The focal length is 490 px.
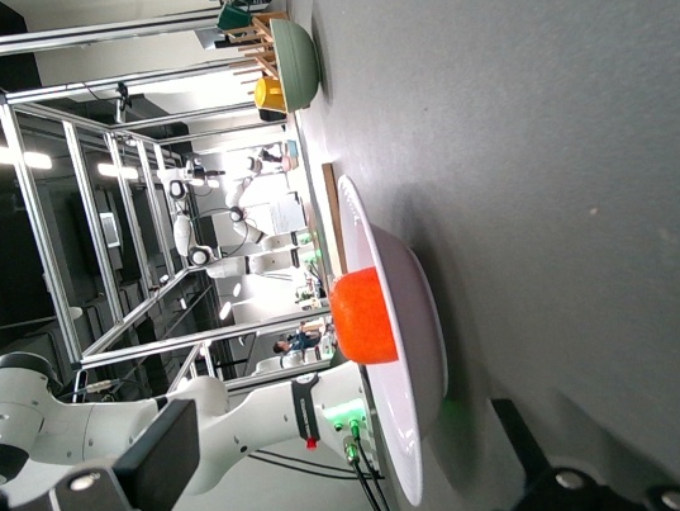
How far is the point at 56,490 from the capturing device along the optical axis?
4.31 inches

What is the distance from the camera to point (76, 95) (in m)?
2.127

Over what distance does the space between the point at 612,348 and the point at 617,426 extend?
0.88 inches

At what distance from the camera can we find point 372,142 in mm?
393

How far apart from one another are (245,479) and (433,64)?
97.4 centimetres

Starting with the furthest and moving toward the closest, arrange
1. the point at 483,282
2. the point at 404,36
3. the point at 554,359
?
the point at 404,36
the point at 483,282
the point at 554,359

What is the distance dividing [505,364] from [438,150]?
0.101m

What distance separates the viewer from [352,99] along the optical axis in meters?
0.451

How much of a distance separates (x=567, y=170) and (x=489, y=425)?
147mm

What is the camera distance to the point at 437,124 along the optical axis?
22.2cm

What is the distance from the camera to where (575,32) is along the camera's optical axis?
0.357 ft

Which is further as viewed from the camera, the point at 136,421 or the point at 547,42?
the point at 136,421

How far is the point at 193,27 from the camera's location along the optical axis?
1504 millimetres

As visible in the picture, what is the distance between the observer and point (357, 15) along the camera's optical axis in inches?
14.05

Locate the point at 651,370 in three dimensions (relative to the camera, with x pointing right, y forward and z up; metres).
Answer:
(0.070, 0.106, -0.026)

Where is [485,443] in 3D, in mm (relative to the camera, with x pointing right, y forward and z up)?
(72, 240, -93)

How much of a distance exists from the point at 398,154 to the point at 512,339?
0.540 feet

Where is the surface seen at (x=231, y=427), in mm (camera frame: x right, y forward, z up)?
(-206, 952, -328)

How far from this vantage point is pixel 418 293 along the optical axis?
258mm

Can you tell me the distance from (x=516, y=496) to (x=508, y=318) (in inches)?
3.11

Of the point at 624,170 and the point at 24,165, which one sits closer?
the point at 624,170

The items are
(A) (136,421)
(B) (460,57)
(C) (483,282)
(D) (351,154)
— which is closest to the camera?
(B) (460,57)

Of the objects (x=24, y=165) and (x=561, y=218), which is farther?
(x=24, y=165)
